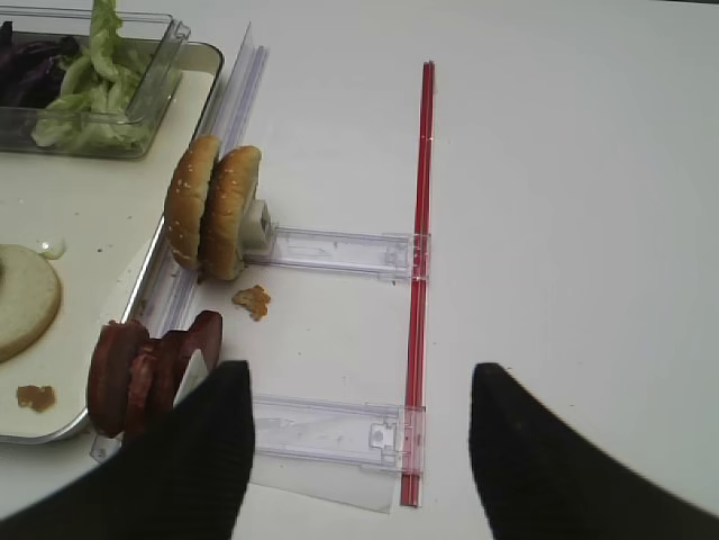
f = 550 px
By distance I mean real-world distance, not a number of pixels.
Input: What is the direct line distance between point column 639, row 312 and point column 325, row 69?
Output: roughly 34 cm
Input: What is the distance between the camera and point column 393, row 447?
Output: Estimated at 32 cm.
Input: Calculate the distance from point column 446, row 21 to point column 393, row 447.
Output: About 44 cm.
Input: How far does the camera sit from point column 333, row 138?
Output: Looks like 47 cm.
Input: What's the extra depth of point column 446, row 21 beyond point column 3, row 255?
Output: About 19 cm.
Input: I need the depth offset of point column 325, row 69 relative to point column 639, row 312, please.
Output: 15 cm, approximately.
Input: Looking at this photo, what's the depth of point column 137, row 234?
Output: Its depth is about 41 cm.
Input: Tell me the distance between point column 3, row 255 and point column 137, row 234.
Output: About 9 cm.
